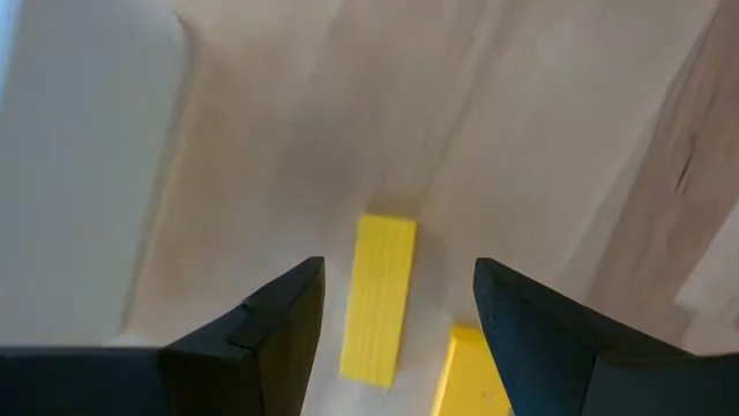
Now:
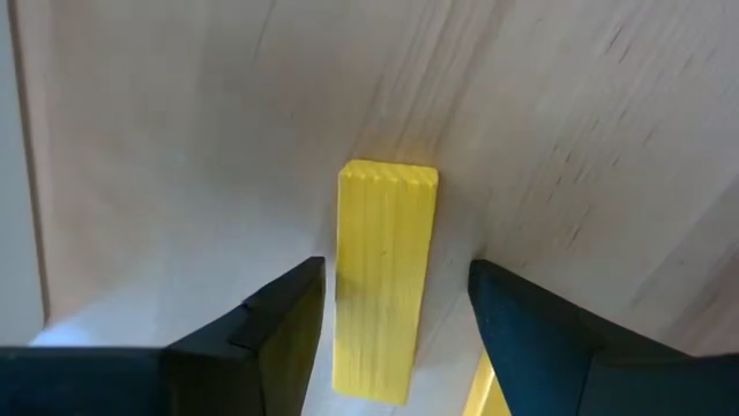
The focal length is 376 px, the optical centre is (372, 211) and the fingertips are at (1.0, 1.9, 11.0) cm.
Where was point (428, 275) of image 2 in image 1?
[409, 294]
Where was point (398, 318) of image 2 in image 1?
[390, 319]
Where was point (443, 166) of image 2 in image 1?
[420, 219]
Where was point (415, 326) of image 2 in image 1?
[399, 332]
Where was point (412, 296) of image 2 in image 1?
[398, 308]
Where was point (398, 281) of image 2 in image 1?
[390, 297]
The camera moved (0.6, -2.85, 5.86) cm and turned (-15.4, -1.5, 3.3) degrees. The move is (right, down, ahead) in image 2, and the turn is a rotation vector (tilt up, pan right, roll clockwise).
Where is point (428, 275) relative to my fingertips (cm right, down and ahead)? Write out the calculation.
Match in image 1: (409, 294)
Lens distortion: small
Without the rotation = (409, 294) rotated by (15.4, 1.5, -3.3) degrees = (420, 189)
Shift in y = 189 - 275 = -86 px
Pixels from centre = 189 - 211 = -22 px
Depth = (focal length · move down - pixels from centre · move ahead) / shift = (376 · (-2.85) - (-22) · 5.86) / (-86) = (-1071.6 - (-128.92)) / (-86) = -942.68 / (-86) = 11.0 cm
Right of the camera = (x - centre x) · depth / focal length = (428 - 372) · 11.0 / 376 = 1.6 cm
Down from the camera = (y - centre y) · depth / focal length = (275 - 211) · 11.0 / 376 = 1.9 cm
Offset = (right, down, depth) - fingertips = (1.6, 1.9, 11.0) - (1.0, 1.9, 11.0) = (0.6, 0.0, 0.0) cm
Between the fingers? yes
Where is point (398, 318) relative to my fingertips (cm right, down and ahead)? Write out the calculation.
Match in image 1: (390, 319)
Lens distortion: small
Without the rotation = (390, 319) rotated by (15.4, 1.5, -3.3) degrees = (402, 214)
Shift in y = 214 - 318 = -104 px
Pixels from centre = 214 - 211 = 3 px
Depth = (focal length · move down - pixels from centre · move ahead) / shift = (376 · (-2.85) - 3 · 5.86) / (-104) = (-1071.6 - 17.58) / (-104) = -1089.18 / (-104) = 10.5 cm
Right of the camera = (x - centre x) · depth / focal length = (398 - 372) · 10.5 / 376 = 0.7 cm
Down from the camera = (y - centre y) · depth / focal length = (318 - 211) · 10.5 / 376 = 3.0 cm
Offset = (right, down, depth) - fingertips = (0.7, 3.0, 10.5) - (1.0, 1.9, 11.0) = (-0.3, 1.1, -0.5) cm
Between the fingers? yes
